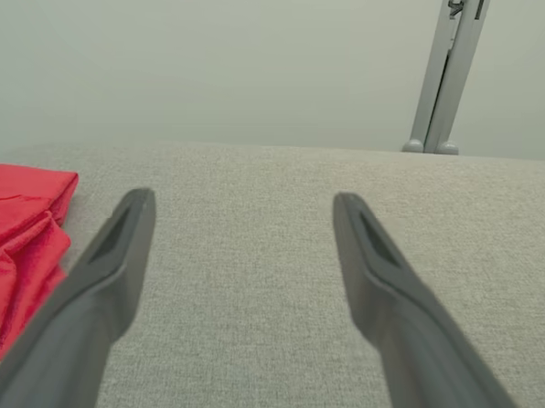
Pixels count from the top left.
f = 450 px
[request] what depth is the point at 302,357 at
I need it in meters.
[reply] Approximately 0.257 meters.
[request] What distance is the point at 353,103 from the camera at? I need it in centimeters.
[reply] Approximately 85.1 centimeters.
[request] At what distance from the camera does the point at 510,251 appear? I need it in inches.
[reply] Approximately 13.9 inches.
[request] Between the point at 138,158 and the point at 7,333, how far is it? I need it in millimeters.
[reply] Approximately 252 millimeters.
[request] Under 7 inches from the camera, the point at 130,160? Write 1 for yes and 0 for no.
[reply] 0
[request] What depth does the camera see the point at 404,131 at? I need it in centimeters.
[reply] Approximately 88.9 centimeters.
